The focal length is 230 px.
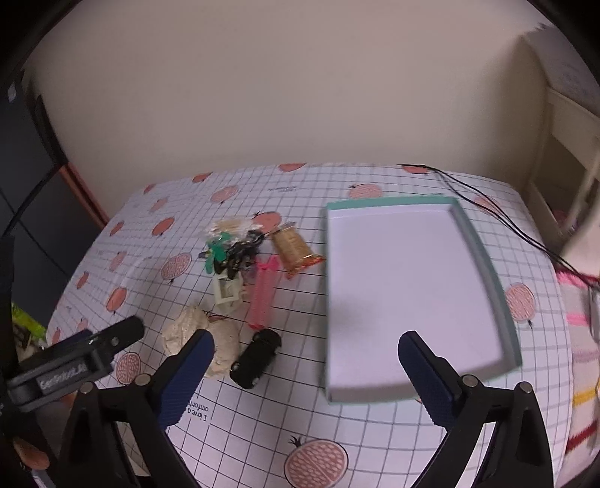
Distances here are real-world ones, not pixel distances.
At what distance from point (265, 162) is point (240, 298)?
39.1 cm

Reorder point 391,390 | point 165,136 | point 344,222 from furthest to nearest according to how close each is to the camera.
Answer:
point 165,136 → point 344,222 → point 391,390

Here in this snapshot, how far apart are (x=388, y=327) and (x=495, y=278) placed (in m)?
0.148

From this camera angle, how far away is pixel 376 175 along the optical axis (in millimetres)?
398

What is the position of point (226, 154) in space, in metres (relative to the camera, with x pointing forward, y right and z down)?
(0.546, -0.208, -0.283)

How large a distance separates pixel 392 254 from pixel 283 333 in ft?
0.536

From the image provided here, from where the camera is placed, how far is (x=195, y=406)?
0.199 meters

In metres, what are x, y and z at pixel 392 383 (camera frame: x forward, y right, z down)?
(0.189, 0.084, 0.117)

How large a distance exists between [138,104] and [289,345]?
0.734 meters

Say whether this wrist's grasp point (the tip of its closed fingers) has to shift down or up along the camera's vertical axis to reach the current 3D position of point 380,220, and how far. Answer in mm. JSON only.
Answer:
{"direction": "up", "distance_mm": 94}

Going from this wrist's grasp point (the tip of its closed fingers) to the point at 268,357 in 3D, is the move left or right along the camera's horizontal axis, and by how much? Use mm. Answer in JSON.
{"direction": "left", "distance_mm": 37}

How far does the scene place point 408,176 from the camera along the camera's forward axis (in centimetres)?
38.2

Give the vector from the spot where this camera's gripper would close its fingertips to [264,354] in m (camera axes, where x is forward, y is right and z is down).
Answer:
(0.087, -0.041, 0.057)

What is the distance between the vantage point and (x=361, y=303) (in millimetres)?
248

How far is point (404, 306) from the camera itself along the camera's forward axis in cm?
23.5

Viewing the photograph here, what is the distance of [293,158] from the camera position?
0.512m

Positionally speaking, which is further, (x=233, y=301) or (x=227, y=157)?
(x=227, y=157)

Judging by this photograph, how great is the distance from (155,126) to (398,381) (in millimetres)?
789

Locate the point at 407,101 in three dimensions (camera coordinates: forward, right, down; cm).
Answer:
(35.2, 20.5, -31.8)

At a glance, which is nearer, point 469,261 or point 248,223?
point 469,261

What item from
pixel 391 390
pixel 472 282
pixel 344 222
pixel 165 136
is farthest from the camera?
pixel 165 136

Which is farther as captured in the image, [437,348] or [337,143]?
[337,143]

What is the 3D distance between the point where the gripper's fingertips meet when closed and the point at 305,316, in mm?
126

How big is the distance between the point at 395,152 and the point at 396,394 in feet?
1.521

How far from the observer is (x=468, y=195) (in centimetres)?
32.9

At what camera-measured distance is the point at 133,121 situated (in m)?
0.467

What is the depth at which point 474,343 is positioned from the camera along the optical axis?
0.189 meters
